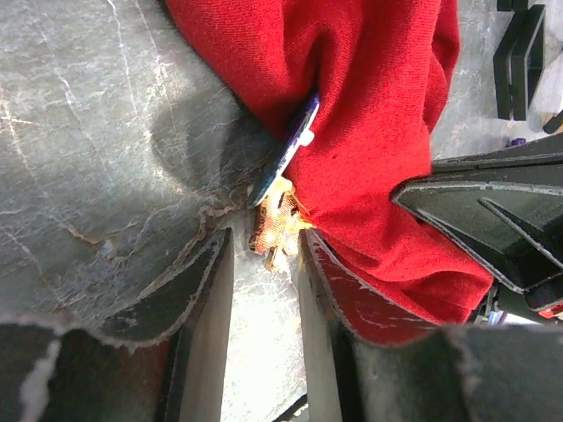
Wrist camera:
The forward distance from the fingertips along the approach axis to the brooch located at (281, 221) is 12 millimetres.
